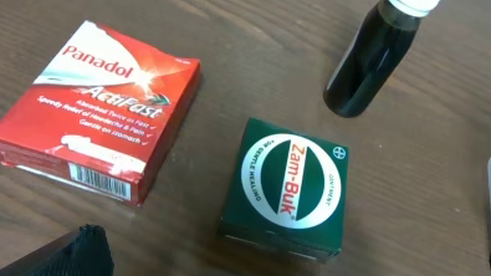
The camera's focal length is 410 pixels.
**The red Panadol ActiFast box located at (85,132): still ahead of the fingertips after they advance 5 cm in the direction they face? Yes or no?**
Yes

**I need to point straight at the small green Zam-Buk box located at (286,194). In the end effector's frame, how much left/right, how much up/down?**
Left: 0.1 cm, down: 6.4 cm

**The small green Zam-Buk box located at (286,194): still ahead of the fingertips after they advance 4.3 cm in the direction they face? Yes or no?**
Yes

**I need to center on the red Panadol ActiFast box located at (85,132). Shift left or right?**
Left

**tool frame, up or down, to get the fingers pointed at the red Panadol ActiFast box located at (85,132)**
Down

